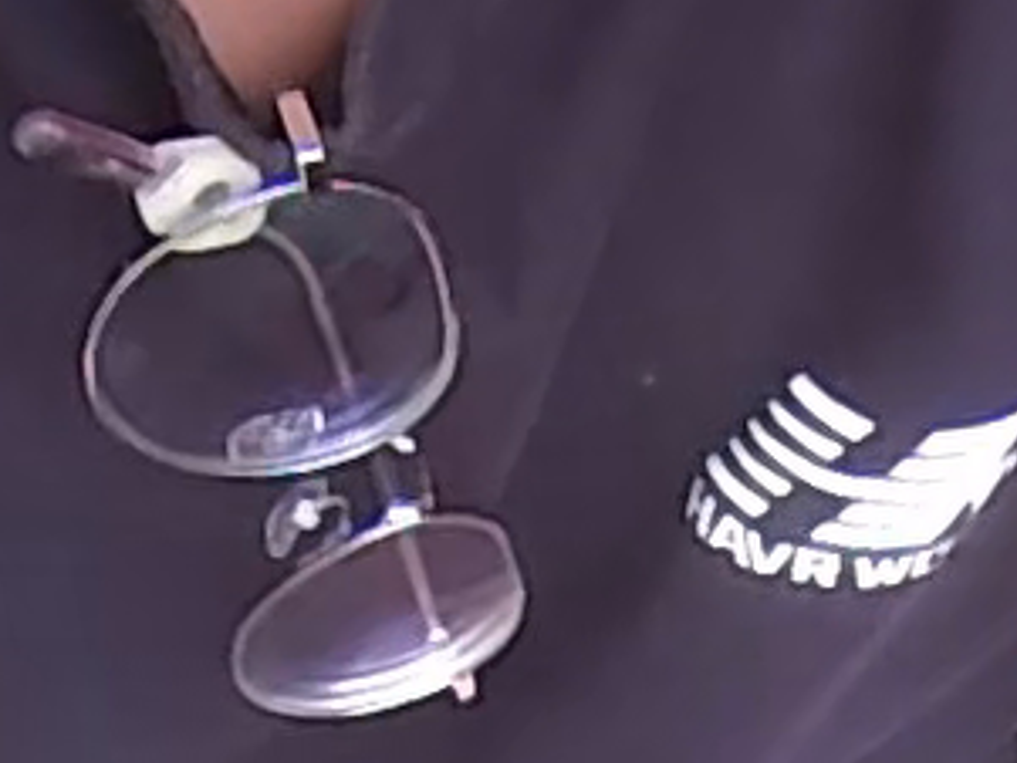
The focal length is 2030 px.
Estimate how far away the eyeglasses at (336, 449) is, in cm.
27.5
